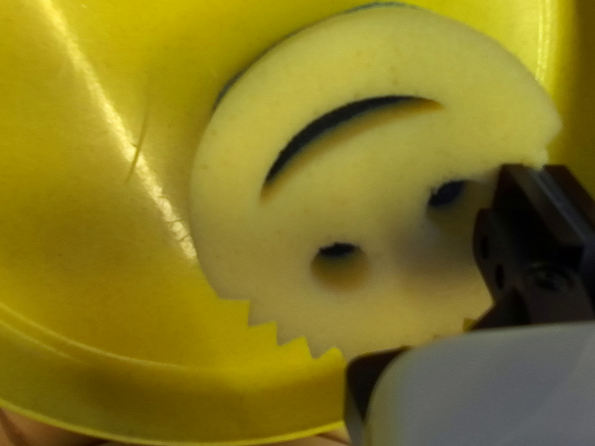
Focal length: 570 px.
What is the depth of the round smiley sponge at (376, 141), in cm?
15.7
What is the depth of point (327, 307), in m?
0.167
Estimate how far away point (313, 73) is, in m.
0.135
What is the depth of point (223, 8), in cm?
16.6
